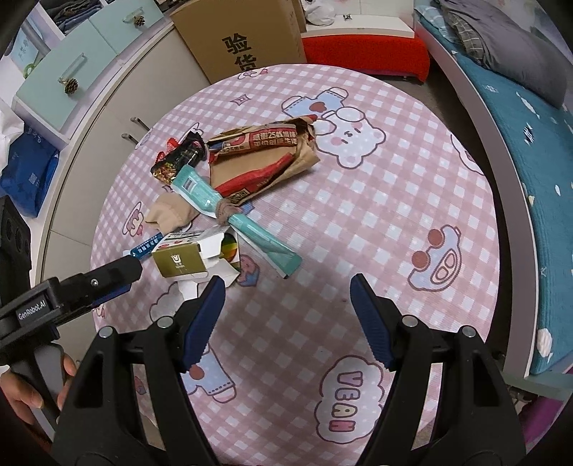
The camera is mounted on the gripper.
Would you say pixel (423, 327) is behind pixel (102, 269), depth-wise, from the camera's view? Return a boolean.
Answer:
False
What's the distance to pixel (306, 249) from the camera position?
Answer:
About 193 millimetres from the camera.
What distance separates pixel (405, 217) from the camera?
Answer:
180 millimetres or so.
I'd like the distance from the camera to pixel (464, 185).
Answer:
About 172 millimetres.
